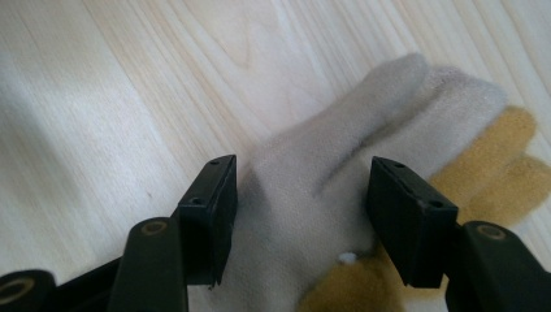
### Which sits closer to the camera, the spot at (469, 83) or the spot at (532, 213), in this frame?
the spot at (469, 83)

### The spot at (499, 247) is how far from the camera?
approx. 5.8 centimetres

### Is the spot at (185, 38) farther from the camera than the spot at (455, 293), or is it the other way around?
the spot at (185, 38)

### How far off is the spot at (384, 34) from whoever took this picture?
approx. 14.1 centimetres

### How far is the spot at (532, 213) away from the spot at (185, 38)?
approx. 19.3 centimetres

### How far apart, point to point, are the spot at (499, 247) and the spot at (469, 83)?
approx. 8.4 centimetres

